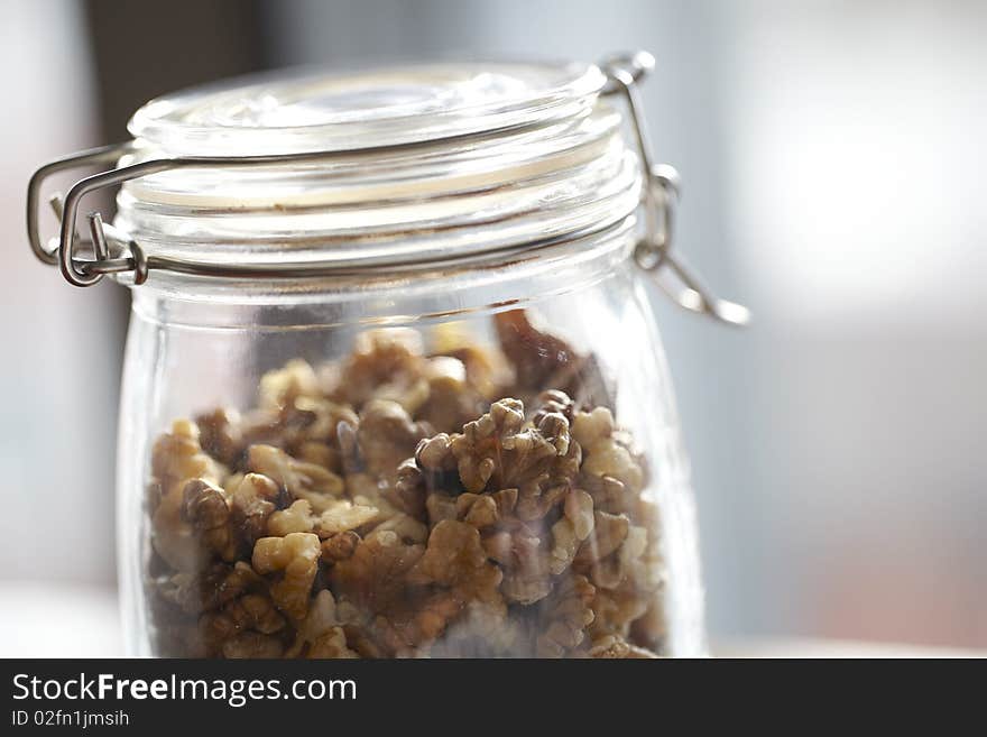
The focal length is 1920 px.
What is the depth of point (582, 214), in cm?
35.7
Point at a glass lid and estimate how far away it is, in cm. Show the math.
Location: (361, 108)
Edges: (129, 128), (600, 88)
Apparent span = √((600 − 129)² + (128 − 88)²) = 473 px
True span ≈ 9.0 cm
Depth = focal length × true span ÷ apparent span = 1920 × 9.0 ÷ 473 = 36.5 cm
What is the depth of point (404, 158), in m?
0.340
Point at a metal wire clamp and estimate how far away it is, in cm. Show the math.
Location: (139, 265)
Edges: (27, 214), (678, 192)
Apparent span = √((678 − 27)² + (214 − 192)²) = 651 px
True span ≈ 12.5 cm
Depth = focal length × true span ÷ apparent span = 1920 × 12.5 ÷ 651 = 36.9 cm
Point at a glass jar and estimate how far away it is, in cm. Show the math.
Location: (398, 368)
Edges: (208, 88), (595, 654)
Apparent span = √((595 − 208)² + (654 − 88)²) = 686 px
True span ≈ 12.5 cm
Depth = focal length × true span ÷ apparent span = 1920 × 12.5 ÷ 686 = 35.0 cm
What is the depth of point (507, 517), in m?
0.340
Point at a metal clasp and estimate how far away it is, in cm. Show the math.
Location: (661, 202)
Edges: (616, 56), (699, 312)
Apparent span = √((699 − 616)² + (312 − 56)²) = 269 px
True span ≈ 5.6 cm
Depth = focal length × true span ÷ apparent span = 1920 × 5.6 ÷ 269 = 40.0 cm
